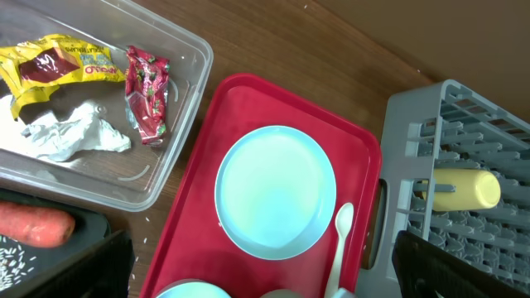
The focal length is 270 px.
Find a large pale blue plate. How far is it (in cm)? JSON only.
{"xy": [275, 183], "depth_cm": 39.4}
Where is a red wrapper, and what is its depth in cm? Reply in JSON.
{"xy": [147, 74], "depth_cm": 33.0}
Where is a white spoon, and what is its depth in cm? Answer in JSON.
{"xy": [344, 214], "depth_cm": 42.4}
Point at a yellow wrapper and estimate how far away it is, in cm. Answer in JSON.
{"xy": [55, 60], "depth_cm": 26.9}
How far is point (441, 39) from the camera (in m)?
0.455
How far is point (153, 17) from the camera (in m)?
0.265
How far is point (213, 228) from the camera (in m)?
0.356
